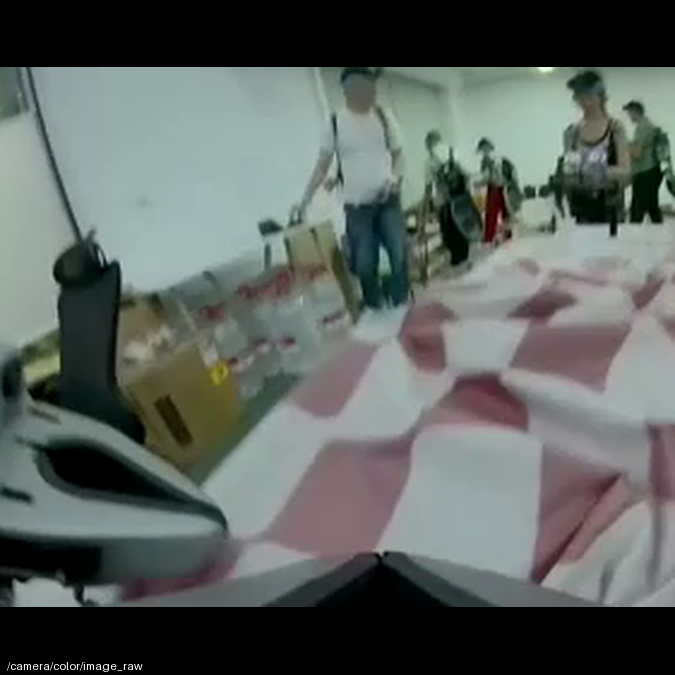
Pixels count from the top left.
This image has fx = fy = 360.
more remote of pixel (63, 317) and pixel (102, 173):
Pixel (102, 173)
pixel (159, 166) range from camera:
2.2m
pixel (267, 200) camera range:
2.9m
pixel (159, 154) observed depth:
2.2m
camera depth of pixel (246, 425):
1.8m
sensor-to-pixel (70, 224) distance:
2.0m
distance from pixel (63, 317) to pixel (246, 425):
1.0m
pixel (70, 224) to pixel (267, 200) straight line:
1.4m
